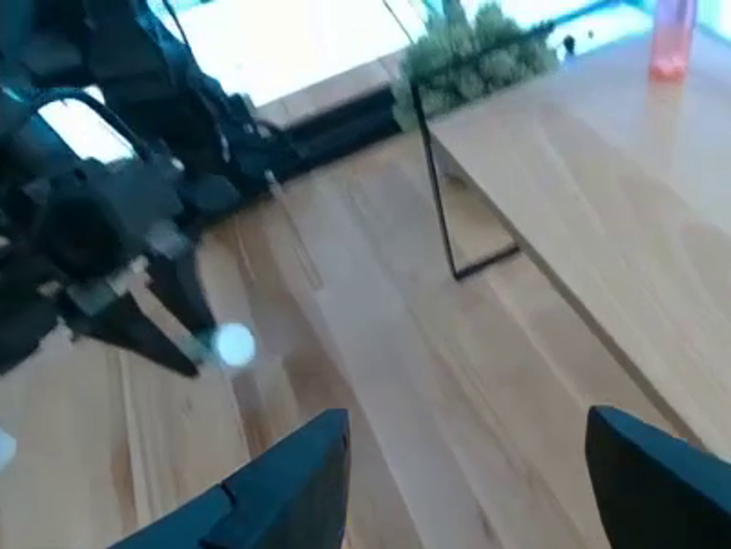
Q: Describe the move, relative to the hand, that would put the fingertips at the orange white-capped bottle @ [679, 39]. I need it in mm.
A: 143 mm right, 95 mm up, 293 mm forward
